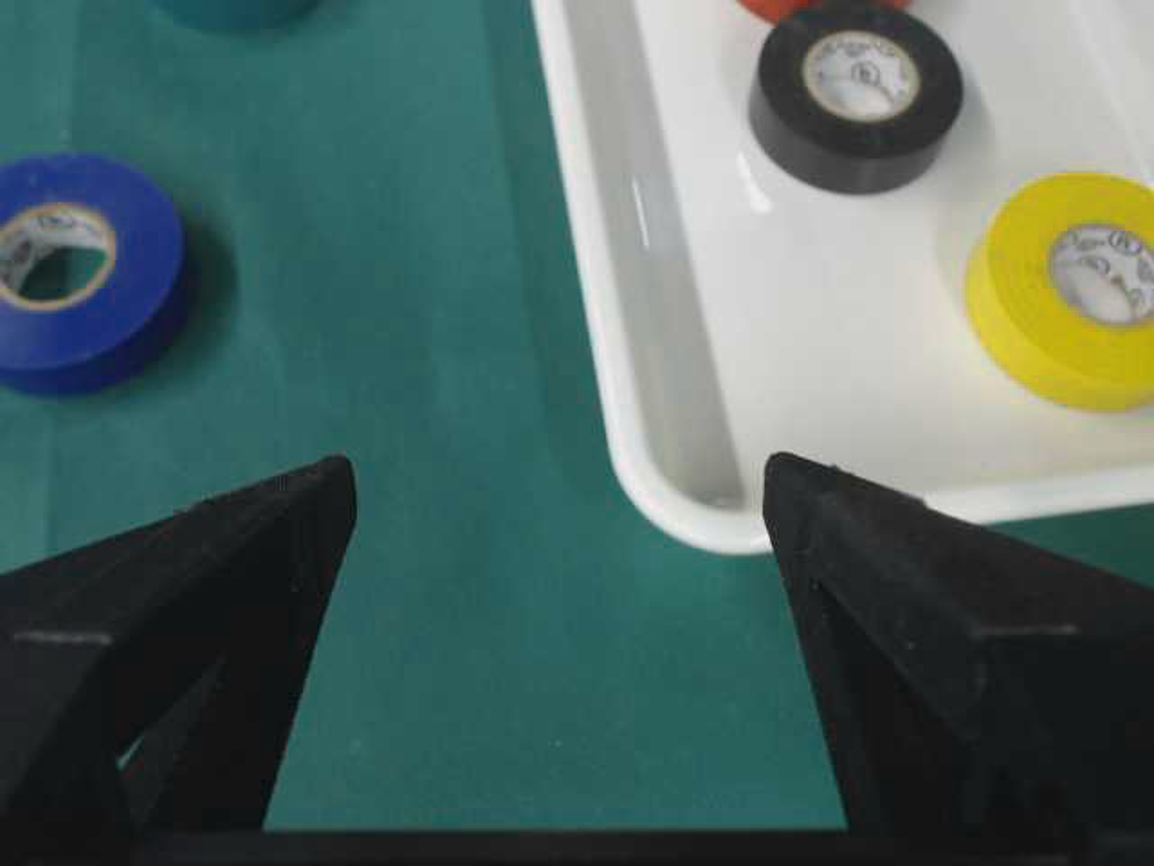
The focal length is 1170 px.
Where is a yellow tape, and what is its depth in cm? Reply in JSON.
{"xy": [1084, 361], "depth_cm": 33.8}
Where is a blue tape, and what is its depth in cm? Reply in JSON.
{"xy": [85, 343], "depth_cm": 32.1}
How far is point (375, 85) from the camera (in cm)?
38.7
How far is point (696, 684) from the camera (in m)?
0.31
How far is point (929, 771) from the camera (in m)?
0.12
